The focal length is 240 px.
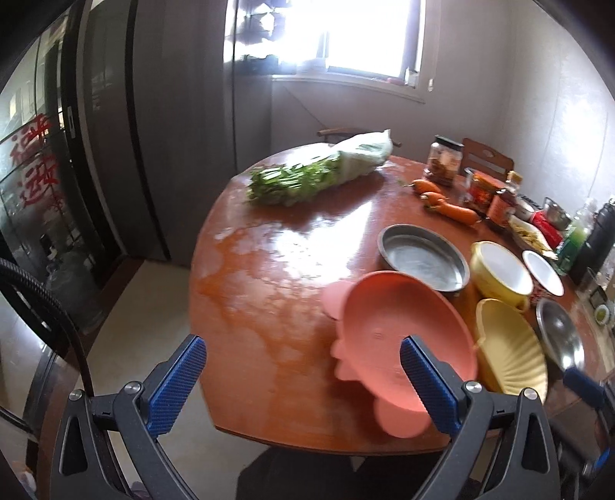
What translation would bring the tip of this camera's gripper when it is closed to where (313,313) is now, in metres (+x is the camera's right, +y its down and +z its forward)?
(0.009, 0.010, 0.104)

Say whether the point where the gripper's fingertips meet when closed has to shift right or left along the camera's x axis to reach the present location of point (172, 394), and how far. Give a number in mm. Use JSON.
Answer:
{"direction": "left", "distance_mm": 51}

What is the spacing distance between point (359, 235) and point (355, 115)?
121.2 cm

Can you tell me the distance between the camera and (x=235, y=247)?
298 millimetres

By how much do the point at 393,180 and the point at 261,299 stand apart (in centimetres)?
46.9

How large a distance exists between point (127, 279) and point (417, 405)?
1.562 meters

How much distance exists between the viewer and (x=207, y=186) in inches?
34.96

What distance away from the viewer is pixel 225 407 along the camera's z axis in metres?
0.158

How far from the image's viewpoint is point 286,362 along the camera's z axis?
7.63 inches

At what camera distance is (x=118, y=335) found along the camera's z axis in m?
0.893

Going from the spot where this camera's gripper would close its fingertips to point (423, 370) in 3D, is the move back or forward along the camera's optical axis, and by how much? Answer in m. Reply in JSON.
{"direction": "back", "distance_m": 0.048}

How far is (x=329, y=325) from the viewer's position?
22.4 cm

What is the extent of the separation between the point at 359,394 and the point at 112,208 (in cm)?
155.9

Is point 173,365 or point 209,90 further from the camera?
point 209,90

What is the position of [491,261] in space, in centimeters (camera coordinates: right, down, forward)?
(29.8, -1.1, 29.0)

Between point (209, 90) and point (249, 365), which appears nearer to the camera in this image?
point (249, 365)

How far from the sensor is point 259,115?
1.002 m

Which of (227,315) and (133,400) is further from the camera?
(227,315)

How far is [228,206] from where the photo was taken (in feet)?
1.223

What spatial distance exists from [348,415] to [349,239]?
23.3cm

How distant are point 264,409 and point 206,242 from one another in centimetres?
22.6

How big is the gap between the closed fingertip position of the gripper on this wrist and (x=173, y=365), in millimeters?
74

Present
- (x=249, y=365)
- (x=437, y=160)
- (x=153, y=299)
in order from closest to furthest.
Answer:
(x=249, y=365) < (x=437, y=160) < (x=153, y=299)

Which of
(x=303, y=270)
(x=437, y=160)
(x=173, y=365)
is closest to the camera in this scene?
(x=173, y=365)

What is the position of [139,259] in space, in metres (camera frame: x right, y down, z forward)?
(-1.103, -0.064, 1.287)

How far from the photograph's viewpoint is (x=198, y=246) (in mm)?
293

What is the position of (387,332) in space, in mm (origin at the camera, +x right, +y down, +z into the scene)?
(81, 63, 218)
